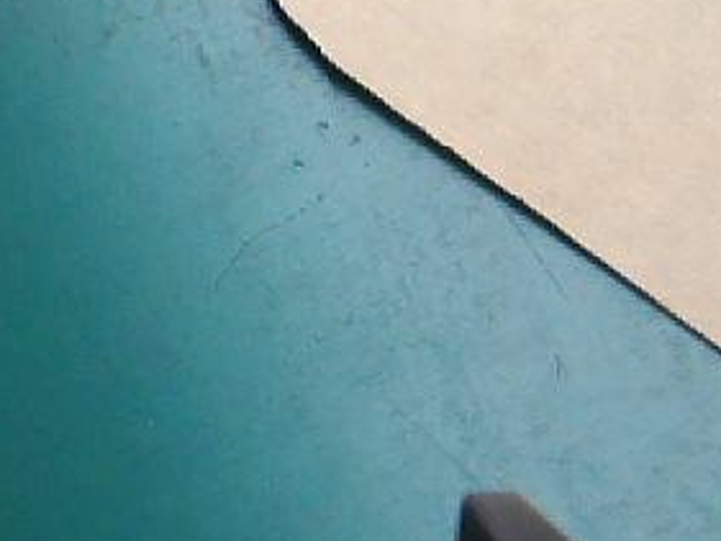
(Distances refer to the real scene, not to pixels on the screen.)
<question>How long would a straight line from the spot at pixel (327,226) to the spot at pixel (221,529) be?</question>
<answer>about 0.085 metres</answer>
<question>Quick one: depth of the spot at pixel (152,285)?</question>
<answer>about 0.337 metres</answer>
<question>what depth is the spot at pixel (627,532) at</question>
<answer>about 0.292 metres</answer>
<question>Camera distance of the spot at pixel (221,529)?</question>
<answer>about 0.303 metres</answer>
<question>Which is closer to the camera if you compare the spot at pixel (650,391) and the spot at pixel (55,37)?</question>
<answer>the spot at pixel (650,391)</answer>
<question>In this photo, does the spot at pixel (327,226) lie less than 0.82 metres from the point the shot was taken from?</question>
<answer>yep</answer>
<question>What is the depth value of the spot at pixel (522,178)?</question>
<answer>about 0.337 metres</answer>
